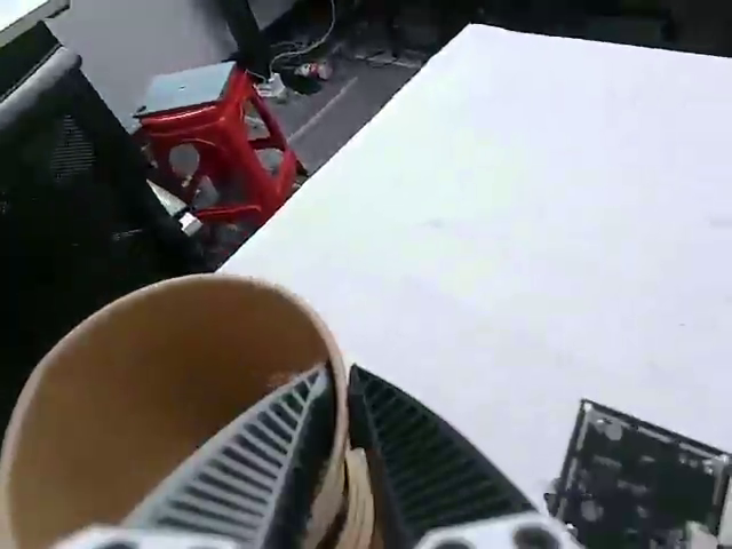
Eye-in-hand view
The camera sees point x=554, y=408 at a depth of 332 millimetres.
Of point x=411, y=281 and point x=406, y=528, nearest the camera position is point x=406, y=528.
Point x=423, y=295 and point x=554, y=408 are 128 millimetres apart.
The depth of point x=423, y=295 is 409 millimetres.
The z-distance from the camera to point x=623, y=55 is 506 millimetres.
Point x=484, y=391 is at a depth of 350 millimetres.
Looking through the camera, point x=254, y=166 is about 1446 millimetres away.
